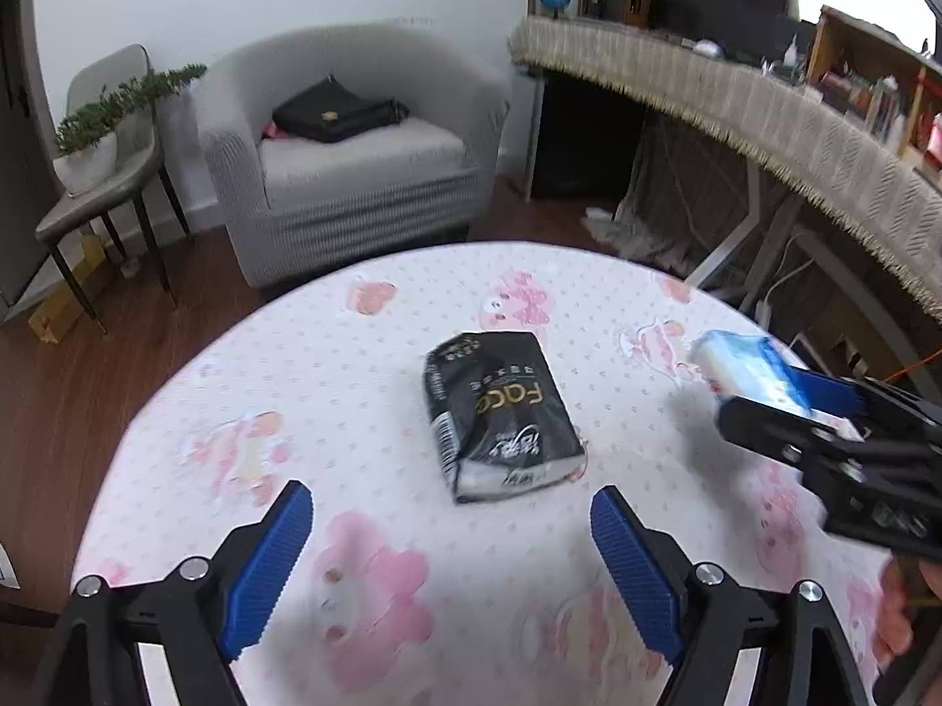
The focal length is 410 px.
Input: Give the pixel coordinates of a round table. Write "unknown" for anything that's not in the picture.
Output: (386,701)
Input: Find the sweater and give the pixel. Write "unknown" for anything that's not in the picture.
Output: unknown
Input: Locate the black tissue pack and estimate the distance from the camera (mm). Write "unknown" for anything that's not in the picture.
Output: (496,427), 160 millimeters
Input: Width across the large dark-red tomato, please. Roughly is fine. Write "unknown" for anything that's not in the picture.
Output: unknown
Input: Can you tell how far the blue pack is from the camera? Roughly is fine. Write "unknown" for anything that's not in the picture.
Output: 138 millimeters
